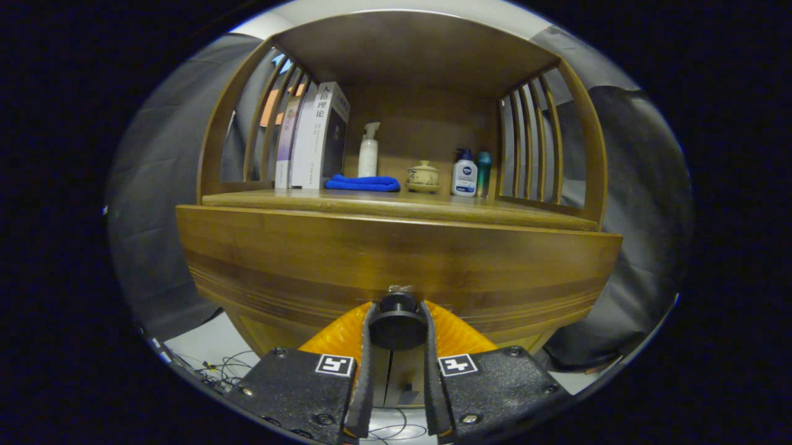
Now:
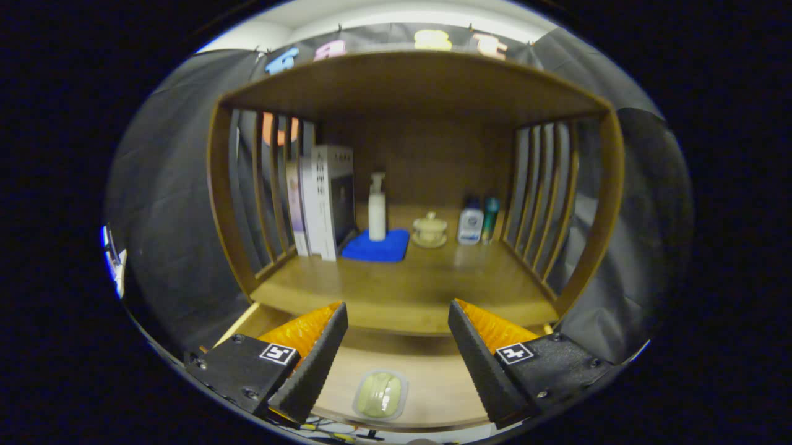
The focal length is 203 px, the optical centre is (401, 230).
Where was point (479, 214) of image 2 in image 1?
[473, 165]
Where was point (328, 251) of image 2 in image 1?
[312, 178]
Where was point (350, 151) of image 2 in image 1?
[349, 105]
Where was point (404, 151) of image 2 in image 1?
[400, 110]
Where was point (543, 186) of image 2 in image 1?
[532, 127]
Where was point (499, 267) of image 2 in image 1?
[504, 205]
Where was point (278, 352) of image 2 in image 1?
on the gripper
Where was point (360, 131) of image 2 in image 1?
[360, 92]
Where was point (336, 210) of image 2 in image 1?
[329, 140]
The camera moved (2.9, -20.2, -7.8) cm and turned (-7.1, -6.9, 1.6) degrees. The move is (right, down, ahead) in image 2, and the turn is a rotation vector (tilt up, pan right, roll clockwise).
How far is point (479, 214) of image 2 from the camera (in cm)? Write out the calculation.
In image 1: (473, 165)
Lens distortion: too large to triangulate
Estimated depth: about 50.2 cm
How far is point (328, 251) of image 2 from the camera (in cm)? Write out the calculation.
In image 1: (312, 178)
Lens distortion: too large to triangulate
Estimated depth: about 42.5 cm
